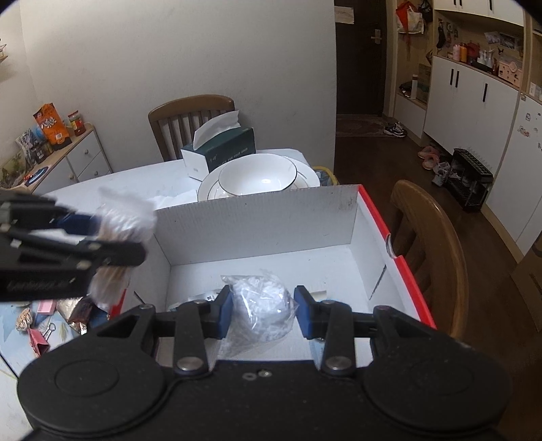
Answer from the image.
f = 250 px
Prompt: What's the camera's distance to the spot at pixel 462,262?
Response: Approximately 0.28 metres.

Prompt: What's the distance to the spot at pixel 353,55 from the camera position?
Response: 2.13 metres or so.

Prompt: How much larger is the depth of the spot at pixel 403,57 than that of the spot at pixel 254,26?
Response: I'd say 1.11 metres.

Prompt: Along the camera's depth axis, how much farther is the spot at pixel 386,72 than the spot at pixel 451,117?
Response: 0.74 metres behind.

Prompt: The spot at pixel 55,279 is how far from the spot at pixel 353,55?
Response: I get 3.00 metres.

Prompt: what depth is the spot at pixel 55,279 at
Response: Maybe 0.09 metres.

